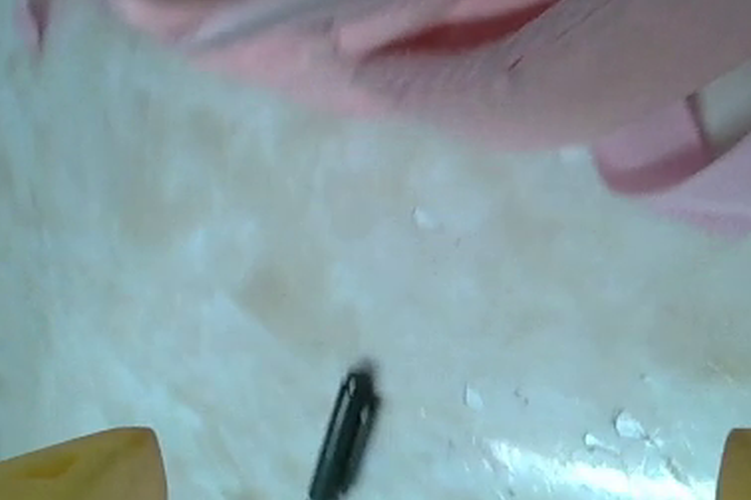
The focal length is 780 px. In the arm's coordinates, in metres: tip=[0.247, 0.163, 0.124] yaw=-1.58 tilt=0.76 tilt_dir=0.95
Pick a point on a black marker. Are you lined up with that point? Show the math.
Black marker: pixel (354, 413)
Going straight down, the gripper lands at: (736, 306)
Error right in the image ≈ -0.119 m
Error up in the image ≈ -0.049 m
Image right, in the arm's axes = (cos(yaw), sin(yaw)) = (cos(-1.58), sin(-1.58)) = (-0.009, -1.000)
Image up, in the arm's axes = (-sin(yaw), cos(yaw)) = (1.000, -0.009)
Move = error right · image right + error up · image up = -0.119 · (-0.009, -1.000) + (-0.049) · (1.000, -0.009) = (-0.048, 0.119) m
Goal = tip + move = (0.247, 0.163) + (-0.048, 0.119) = (0.199, 0.282) m
Distance to move = √((-0.048)² + 0.119²) = 0.128 m
Lined up (within 0.02 m)? 0.128 ≥ 0.02, so no
